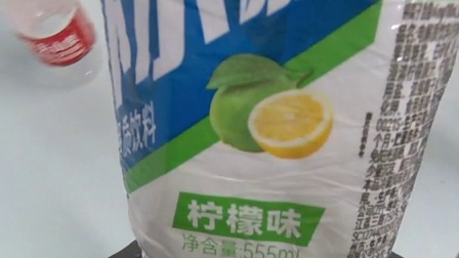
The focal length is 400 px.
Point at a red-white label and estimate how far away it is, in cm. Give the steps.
Pixel: (67, 47)
Endpoints: (36, 54), (93, 27)
Apparent span = sqrt((93 - 36)^2 + (54 - 27)^2) = 63 px
Actual span ≈ 6.1 cm
Depth = focal length * actual span / apparent span = 400 * 6.1 / 63 = 38.7 cm
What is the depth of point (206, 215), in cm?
7.8
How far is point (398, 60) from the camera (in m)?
0.06
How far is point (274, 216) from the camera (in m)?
0.08
